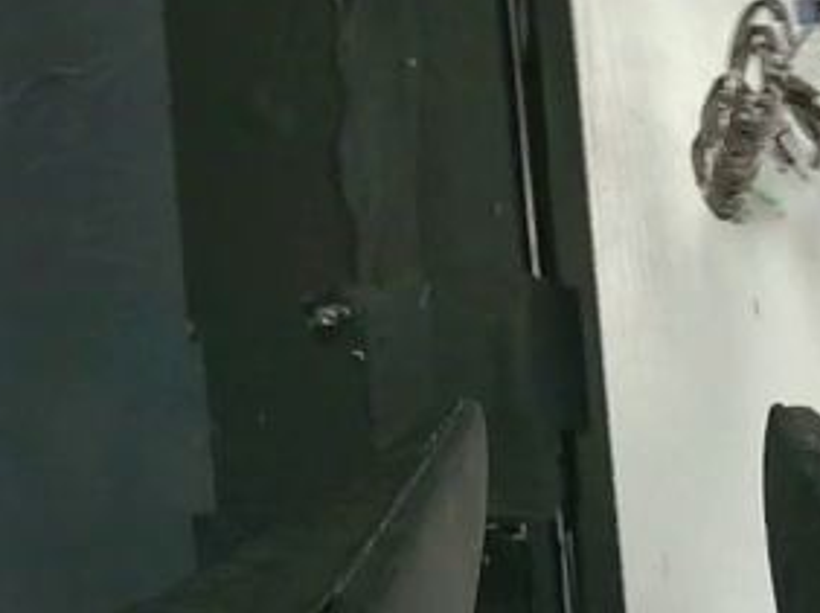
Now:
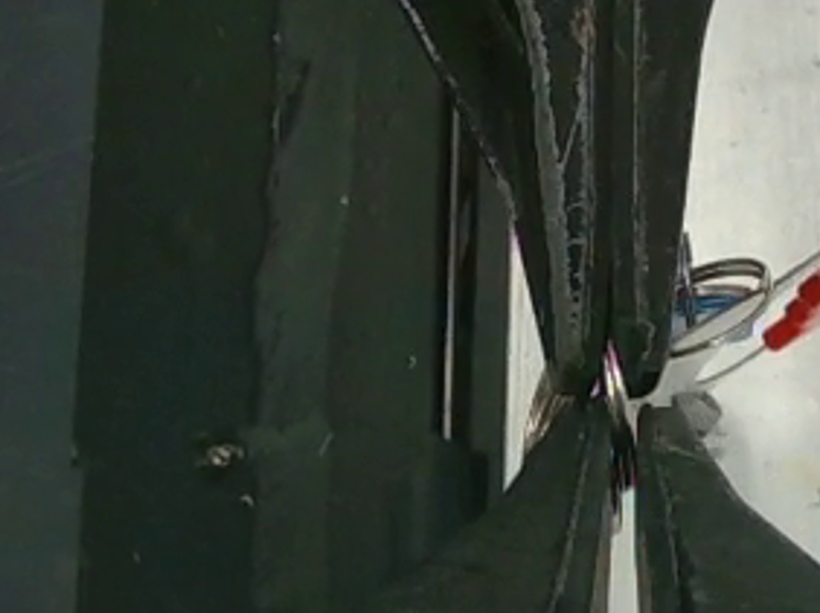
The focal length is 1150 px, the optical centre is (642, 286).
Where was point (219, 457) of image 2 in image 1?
[327, 317]
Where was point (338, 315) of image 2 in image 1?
[422, 172]
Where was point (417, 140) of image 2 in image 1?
out of view
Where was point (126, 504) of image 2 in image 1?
[246, 370]
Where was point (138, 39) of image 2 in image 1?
out of view
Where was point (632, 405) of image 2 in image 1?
moved
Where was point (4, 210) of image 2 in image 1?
[90, 109]
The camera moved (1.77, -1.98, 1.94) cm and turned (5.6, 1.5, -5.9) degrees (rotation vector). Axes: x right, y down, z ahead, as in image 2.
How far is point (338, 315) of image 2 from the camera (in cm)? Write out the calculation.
Same point in image 1: (422, 172)
Lens distortion: small
With the camera's turn undone = (422, 172) rotated by (-5.6, -1.5, 5.9) degrees = (399, 261)
Parallax in x = 399 − 338 = 61 px
Pixels from centre = 399 − 642 = -243 px
Depth = (focal length × move right − pixels from centre × move ahead) / parallax = (1150 × 1.77 − (-243) × 1.94) / 61 = (2035.5 − (-471.42)) / 61 = 2506.92 / 61 = 41.1 cm
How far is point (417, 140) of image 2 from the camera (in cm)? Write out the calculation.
Same point in image 1: out of view, so can't triangulate
Depth by eye ≈ 41.3 cm
